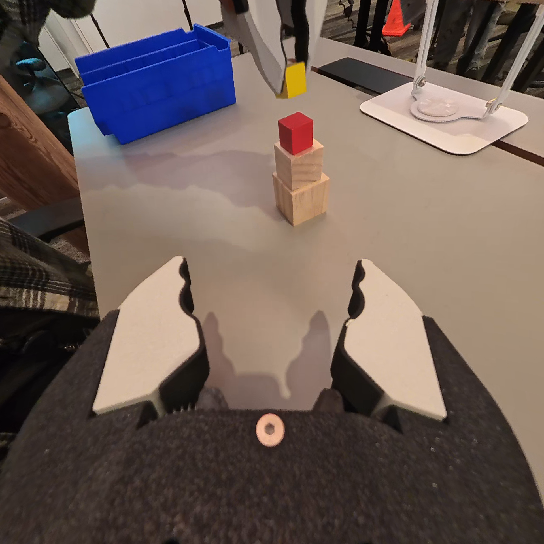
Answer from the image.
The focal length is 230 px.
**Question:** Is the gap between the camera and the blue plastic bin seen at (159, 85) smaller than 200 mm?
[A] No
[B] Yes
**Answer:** A

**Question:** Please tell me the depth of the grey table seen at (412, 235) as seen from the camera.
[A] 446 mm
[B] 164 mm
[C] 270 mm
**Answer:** C

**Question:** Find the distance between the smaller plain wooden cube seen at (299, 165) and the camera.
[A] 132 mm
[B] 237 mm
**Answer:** B

